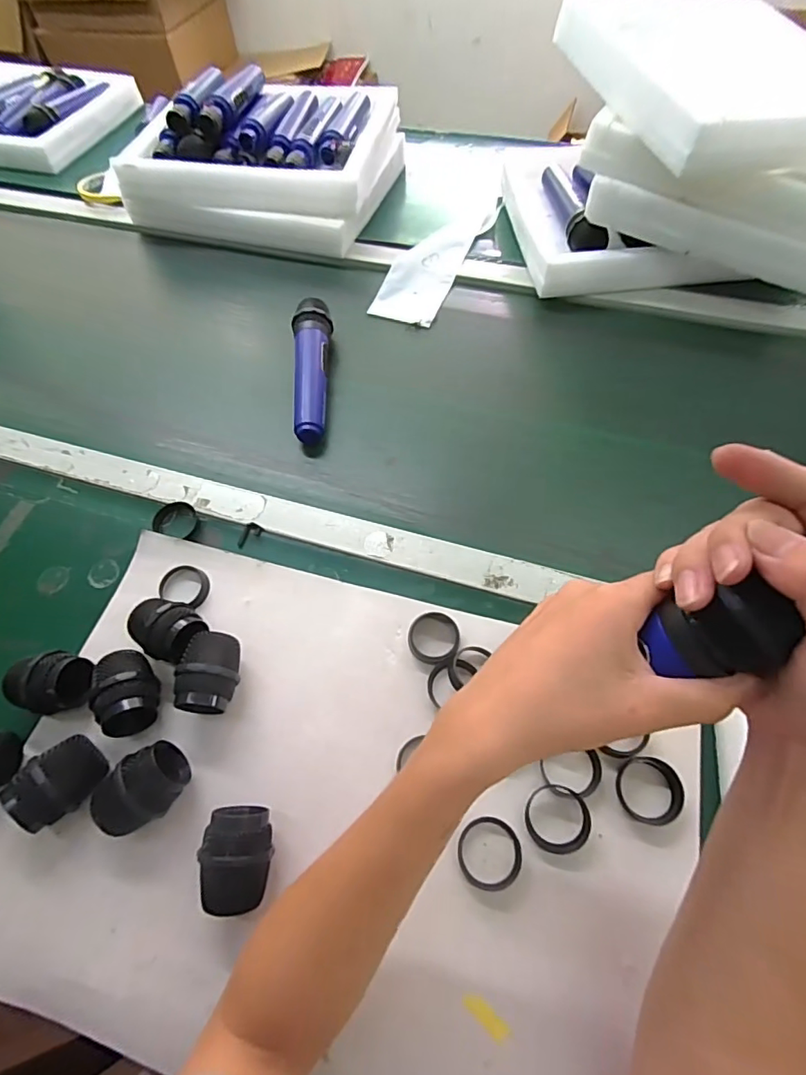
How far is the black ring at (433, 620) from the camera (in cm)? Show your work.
Edges: (434, 611), (434, 667)
Real size parallel to the image plane: about 4.7 cm
Size in the image = 667 - 611 = 56 px
Focal length: about 510 px
Distance = focal length * real size / size in the image = 510 * 4.7 / 56 = 42.8 cm
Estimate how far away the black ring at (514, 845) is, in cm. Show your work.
Edges: (489, 816), (489, 892)
Real size parallel to the image plane: about 5.3 cm
Size in the image = 892 - 816 = 76 px
Distance = focal length * real size / size in the image = 510 * 5.3 / 76 = 35.6 cm
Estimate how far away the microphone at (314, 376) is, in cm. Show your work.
Edges: (311, 297), (311, 455)
Real size parallel to the image plane: about 18.2 cm
Size in the image = 455 - 297 = 158 px
Distance = focal length * real size / size in the image = 510 * 18.2 / 158 = 58.7 cm
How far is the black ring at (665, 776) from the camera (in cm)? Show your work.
Edges: (651, 756), (651, 827)
Real size parallel to the image plane: about 5.1 cm
Size in the image = 827 - 756 = 71 px
Distance = focal length * real size / size in the image = 510 * 5.1 / 71 = 36.6 cm
